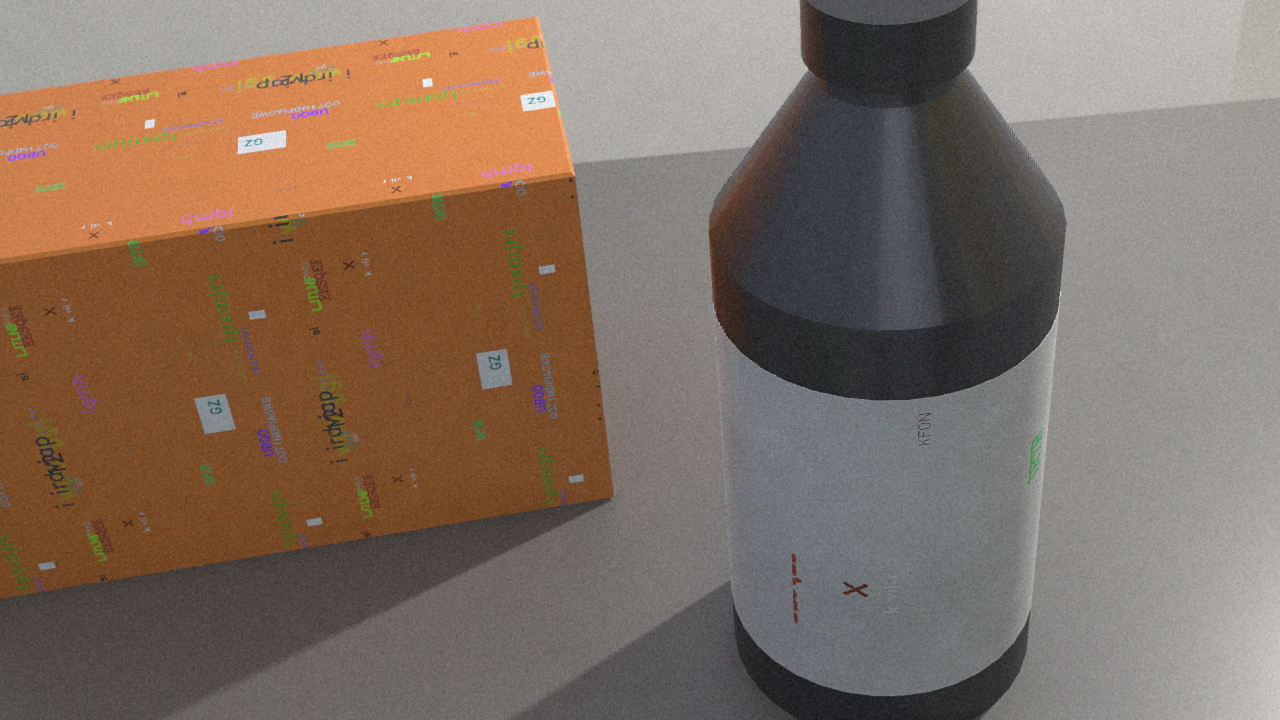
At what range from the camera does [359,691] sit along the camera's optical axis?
0.400 metres

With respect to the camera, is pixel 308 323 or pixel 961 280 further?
pixel 308 323

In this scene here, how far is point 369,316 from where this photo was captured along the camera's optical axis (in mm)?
394

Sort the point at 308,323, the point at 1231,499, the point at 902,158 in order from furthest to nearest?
1. the point at 1231,499
2. the point at 308,323
3. the point at 902,158

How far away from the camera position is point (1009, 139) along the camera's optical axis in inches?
12.43

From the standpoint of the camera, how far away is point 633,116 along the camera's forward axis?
0.794 meters

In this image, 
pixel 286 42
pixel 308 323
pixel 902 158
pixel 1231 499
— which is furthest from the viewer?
pixel 286 42

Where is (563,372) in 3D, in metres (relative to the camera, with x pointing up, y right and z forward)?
(-0.003, -0.018, 0.413)

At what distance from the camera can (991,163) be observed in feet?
1.012

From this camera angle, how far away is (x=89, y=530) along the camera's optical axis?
16.55 inches

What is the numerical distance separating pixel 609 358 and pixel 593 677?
0.364ft

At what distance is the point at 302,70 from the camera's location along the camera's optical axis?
1.381 feet

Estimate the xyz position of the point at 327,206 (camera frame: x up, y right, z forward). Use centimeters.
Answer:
(3.2, -6.6, 37.6)

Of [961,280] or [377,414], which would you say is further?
[377,414]

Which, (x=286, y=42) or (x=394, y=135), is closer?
(x=394, y=135)

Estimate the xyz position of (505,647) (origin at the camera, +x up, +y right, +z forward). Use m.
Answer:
(-0.066, -0.031, 0.406)

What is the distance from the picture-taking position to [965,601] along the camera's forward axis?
35.4cm

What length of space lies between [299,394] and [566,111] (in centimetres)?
40.6

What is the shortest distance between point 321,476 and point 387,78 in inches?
3.74

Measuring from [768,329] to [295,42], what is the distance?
19.39 inches

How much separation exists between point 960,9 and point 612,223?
248mm

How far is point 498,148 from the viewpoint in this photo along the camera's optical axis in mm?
388

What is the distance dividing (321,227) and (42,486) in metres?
0.096
